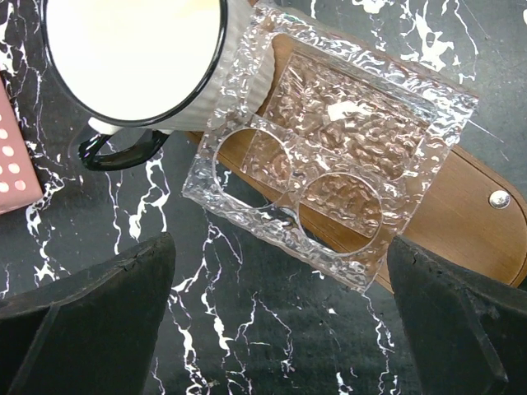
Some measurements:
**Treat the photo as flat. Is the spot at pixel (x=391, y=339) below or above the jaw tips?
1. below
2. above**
1

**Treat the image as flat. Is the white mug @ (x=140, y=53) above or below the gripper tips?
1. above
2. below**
1

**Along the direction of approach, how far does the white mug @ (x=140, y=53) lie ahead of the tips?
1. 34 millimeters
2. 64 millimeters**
2

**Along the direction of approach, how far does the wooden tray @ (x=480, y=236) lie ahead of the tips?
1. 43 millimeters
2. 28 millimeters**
1

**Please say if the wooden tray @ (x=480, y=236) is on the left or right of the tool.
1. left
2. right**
2

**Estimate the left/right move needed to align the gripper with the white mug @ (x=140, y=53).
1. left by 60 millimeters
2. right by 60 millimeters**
1

